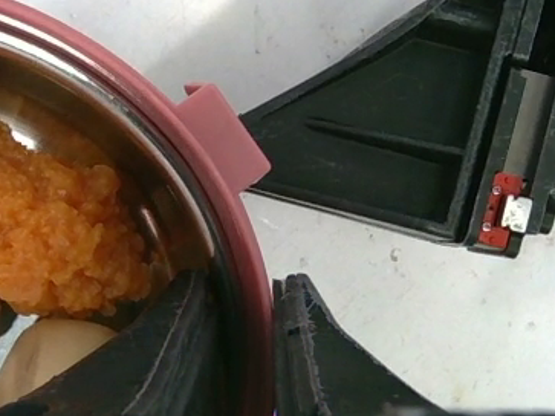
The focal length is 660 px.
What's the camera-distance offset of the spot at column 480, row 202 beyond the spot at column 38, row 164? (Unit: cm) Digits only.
4.3
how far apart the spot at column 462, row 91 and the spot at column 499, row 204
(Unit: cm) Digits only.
3.6
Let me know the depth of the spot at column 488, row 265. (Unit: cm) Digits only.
33.3
